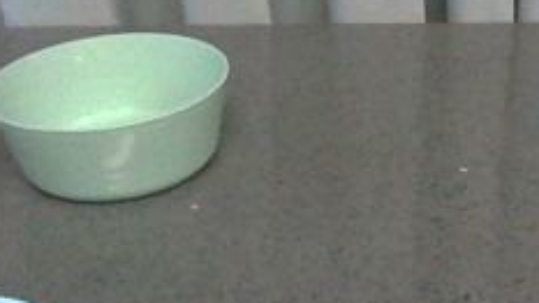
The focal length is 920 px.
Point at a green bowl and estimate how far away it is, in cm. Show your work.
Location: (149, 126)
Endpoints: (3, 133), (223, 101)
Span in the image = √((223 - 3)² + (133 - 101)²) = 222 px
Physical span ≈ 10.1 cm
Distance from the camera = focal length · physical span / span in the image = 920 · 10.1 / 222 = 41.9 cm
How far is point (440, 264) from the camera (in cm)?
39.4
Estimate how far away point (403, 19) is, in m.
0.652
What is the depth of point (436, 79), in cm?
56.2
